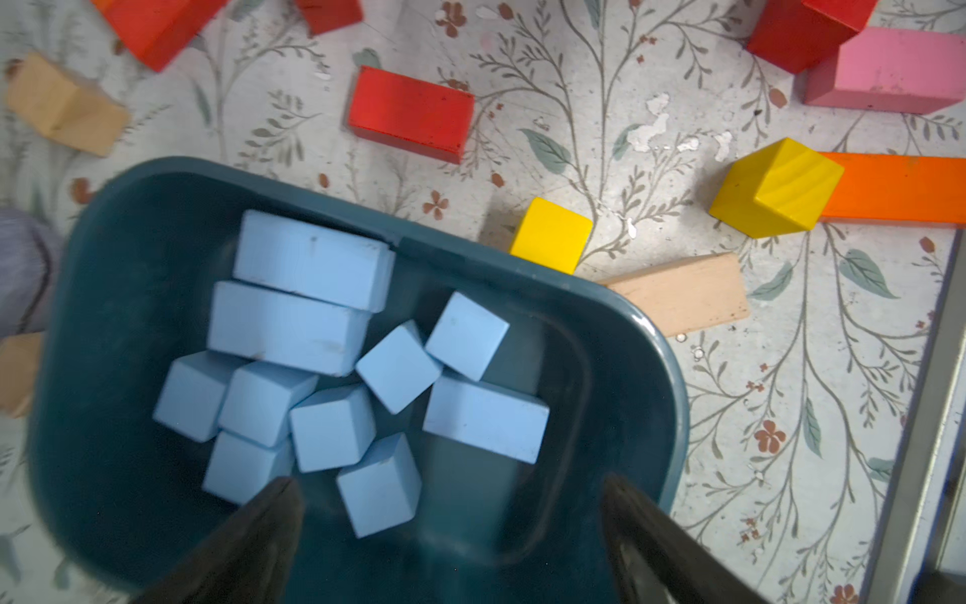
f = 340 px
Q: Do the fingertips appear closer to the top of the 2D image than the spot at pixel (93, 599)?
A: yes
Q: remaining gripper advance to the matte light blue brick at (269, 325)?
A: about 6.9 centimetres
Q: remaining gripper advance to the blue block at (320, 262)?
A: about 7.6 centimetres
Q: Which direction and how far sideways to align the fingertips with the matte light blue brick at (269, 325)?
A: left by 8.6 centimetres
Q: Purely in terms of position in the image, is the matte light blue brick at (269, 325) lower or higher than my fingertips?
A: higher
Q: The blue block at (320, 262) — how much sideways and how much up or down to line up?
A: left by 6.1 centimetres; up by 3.4 centimetres
